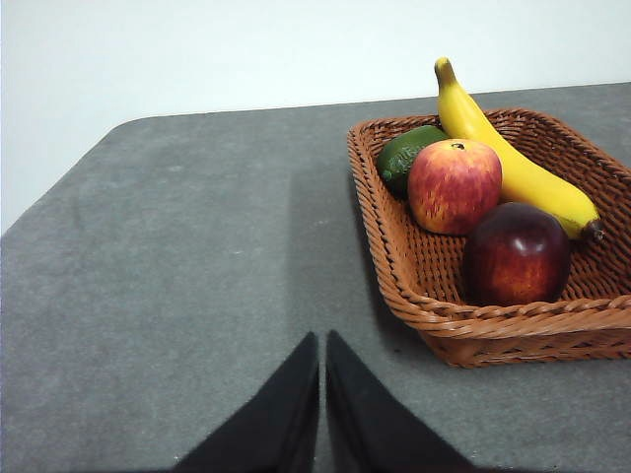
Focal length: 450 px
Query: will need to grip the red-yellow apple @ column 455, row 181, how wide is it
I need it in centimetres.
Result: about 6.6 centimetres
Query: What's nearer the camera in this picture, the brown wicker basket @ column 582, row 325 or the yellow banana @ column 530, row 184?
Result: the brown wicker basket
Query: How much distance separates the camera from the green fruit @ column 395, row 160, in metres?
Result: about 0.385 metres
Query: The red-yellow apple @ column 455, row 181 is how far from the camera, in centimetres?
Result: about 31.9 centimetres
